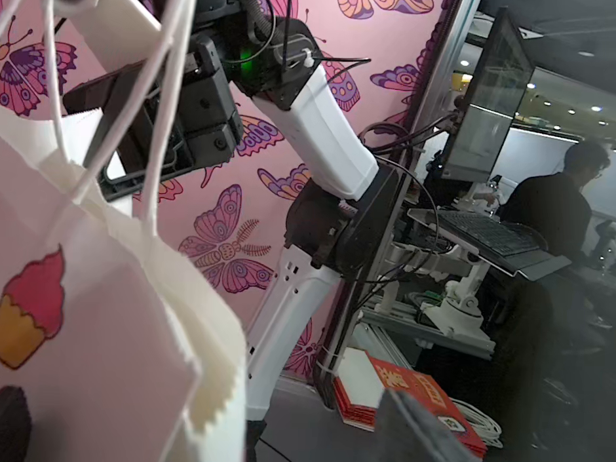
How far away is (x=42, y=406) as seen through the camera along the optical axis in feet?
0.284

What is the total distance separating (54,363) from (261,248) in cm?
75.1

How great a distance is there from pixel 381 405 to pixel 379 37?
731mm

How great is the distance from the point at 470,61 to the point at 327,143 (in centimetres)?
46.3

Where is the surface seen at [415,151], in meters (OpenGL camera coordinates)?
(0.172, 0.130, -0.799)

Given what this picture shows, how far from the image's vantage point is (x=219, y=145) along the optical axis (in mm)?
258

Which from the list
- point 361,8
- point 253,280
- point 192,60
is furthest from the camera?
point 253,280

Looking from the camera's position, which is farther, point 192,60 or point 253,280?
point 253,280

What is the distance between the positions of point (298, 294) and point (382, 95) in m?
0.410

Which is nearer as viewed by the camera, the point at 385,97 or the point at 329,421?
the point at 385,97

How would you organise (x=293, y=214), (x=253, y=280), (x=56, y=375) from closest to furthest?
1. (x=56, y=375)
2. (x=293, y=214)
3. (x=253, y=280)

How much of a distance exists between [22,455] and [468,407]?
106.1 cm

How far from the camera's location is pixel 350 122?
0.784 m

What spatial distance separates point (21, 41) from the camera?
606 mm

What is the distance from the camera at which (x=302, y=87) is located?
1.157ft

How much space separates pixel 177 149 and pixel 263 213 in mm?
571

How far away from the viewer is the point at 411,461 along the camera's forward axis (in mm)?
98

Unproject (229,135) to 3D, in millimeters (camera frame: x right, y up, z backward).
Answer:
(-49, 54, -260)

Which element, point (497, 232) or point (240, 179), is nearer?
point (240, 179)

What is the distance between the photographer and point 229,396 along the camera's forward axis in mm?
79

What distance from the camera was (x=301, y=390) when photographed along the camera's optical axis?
0.895m

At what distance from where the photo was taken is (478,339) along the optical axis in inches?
53.82

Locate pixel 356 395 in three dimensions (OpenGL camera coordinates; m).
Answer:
(0.074, -0.271, -0.884)
